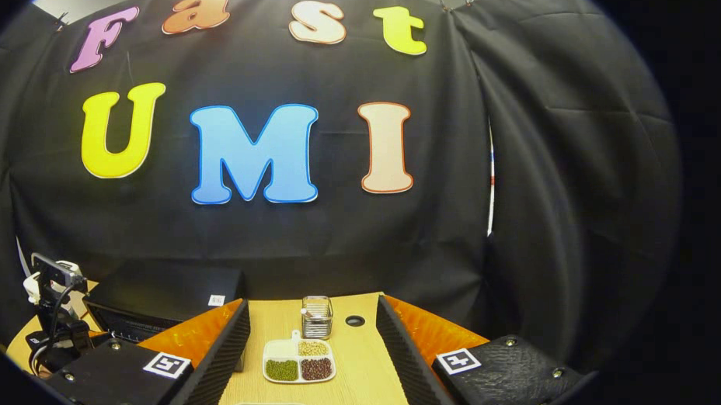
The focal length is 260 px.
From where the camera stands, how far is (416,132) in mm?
714

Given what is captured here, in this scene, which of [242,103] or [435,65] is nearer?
[242,103]

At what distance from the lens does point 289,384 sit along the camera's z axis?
14.14 inches

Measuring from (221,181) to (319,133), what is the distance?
0.966 feet

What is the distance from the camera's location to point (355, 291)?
75.3cm

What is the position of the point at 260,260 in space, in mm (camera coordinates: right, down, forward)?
(-270, 185, 627)

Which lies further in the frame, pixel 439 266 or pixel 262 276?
pixel 439 266

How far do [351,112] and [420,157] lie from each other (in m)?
0.256

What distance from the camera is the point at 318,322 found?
1.775ft

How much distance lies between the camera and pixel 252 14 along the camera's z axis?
0.488 meters

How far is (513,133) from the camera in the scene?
655 millimetres

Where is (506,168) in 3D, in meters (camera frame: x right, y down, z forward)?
(0.484, -0.118, 0.703)

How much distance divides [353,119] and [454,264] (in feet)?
2.091

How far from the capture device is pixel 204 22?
437 mm

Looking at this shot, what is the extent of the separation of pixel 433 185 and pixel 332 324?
21.75 inches

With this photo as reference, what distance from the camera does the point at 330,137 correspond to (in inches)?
24.97

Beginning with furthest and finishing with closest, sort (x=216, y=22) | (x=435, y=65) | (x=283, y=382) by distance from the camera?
(x=435, y=65) → (x=216, y=22) → (x=283, y=382)

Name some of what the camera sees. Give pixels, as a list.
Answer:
- little wire holder [316,316]
